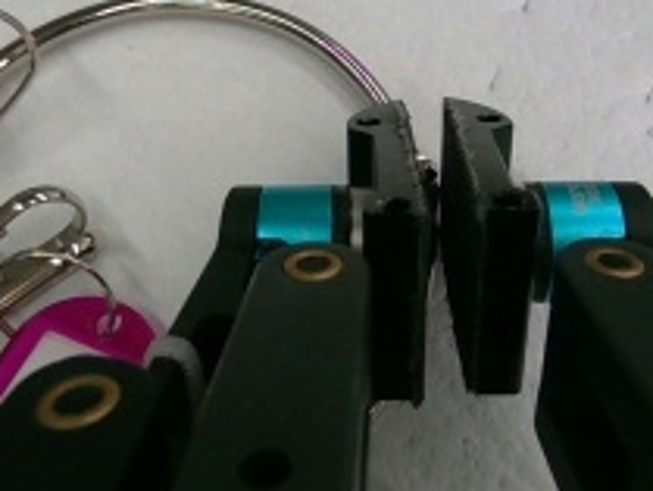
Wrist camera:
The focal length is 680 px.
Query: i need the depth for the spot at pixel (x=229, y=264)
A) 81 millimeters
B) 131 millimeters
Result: A
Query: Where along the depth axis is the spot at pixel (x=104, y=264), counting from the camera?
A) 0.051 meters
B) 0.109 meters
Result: B
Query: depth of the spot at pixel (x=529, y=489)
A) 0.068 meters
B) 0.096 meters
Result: B
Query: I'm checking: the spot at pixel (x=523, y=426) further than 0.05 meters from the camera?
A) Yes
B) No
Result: A
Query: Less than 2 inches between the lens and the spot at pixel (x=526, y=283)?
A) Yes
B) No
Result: B
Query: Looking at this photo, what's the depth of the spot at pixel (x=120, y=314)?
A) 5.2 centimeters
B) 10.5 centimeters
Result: B
